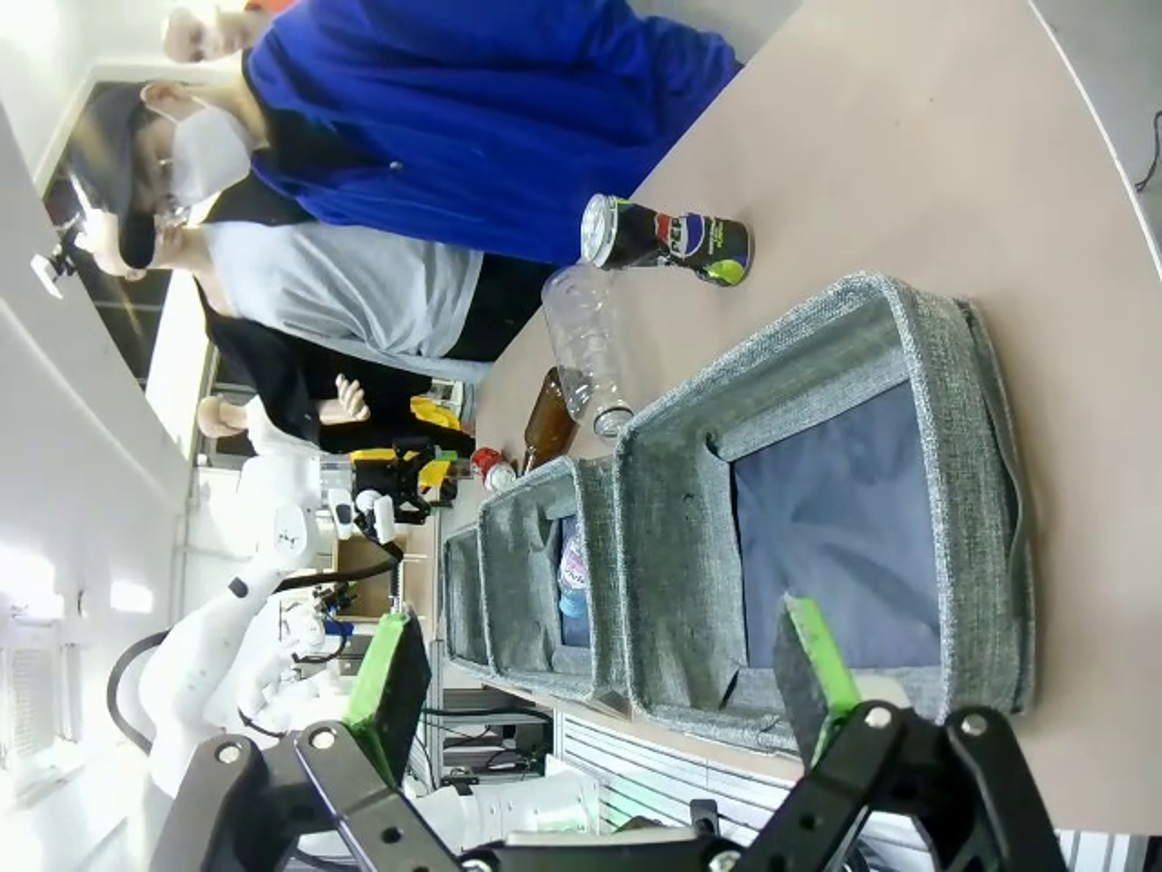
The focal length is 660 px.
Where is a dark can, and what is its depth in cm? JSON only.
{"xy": [623, 235], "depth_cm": 46.8}
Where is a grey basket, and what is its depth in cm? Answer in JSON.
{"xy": [874, 335], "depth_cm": 33.8}
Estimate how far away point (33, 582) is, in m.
2.276
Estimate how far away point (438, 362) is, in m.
1.359
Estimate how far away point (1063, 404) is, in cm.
25.7
